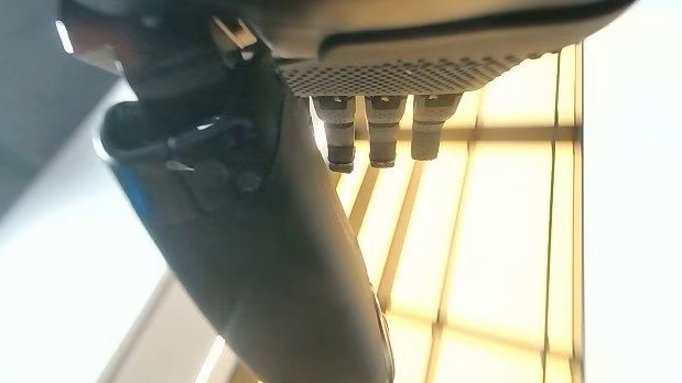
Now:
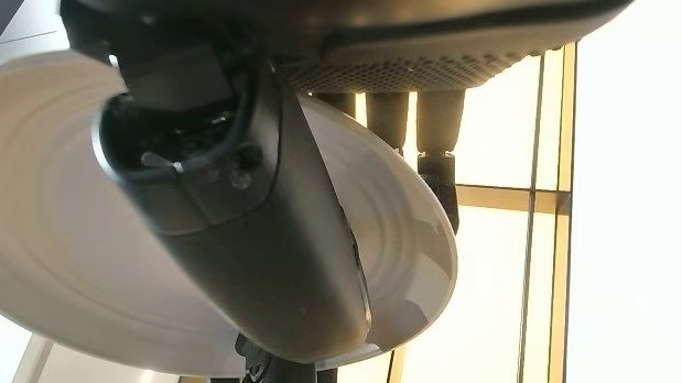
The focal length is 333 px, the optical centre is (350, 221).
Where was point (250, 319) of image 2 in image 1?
on the gripper
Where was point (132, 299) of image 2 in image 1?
out of view
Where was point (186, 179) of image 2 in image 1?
on the gripper
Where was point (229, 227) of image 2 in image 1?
on the gripper
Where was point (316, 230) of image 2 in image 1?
moved
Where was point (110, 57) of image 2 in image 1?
on the gripper
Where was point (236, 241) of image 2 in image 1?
on the gripper
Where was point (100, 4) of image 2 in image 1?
on the gripper
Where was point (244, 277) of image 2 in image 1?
on the gripper
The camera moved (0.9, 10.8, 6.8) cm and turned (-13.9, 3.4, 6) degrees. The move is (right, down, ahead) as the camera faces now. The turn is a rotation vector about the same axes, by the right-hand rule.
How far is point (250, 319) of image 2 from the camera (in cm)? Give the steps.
Same point in image 1: it moves with the camera, so can't triangulate
Estimated depth ≈ 8.0 cm
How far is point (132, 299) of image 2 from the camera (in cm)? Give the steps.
Same point in image 1: out of view, so can't triangulate
Estimated depth ≈ 18.1 cm
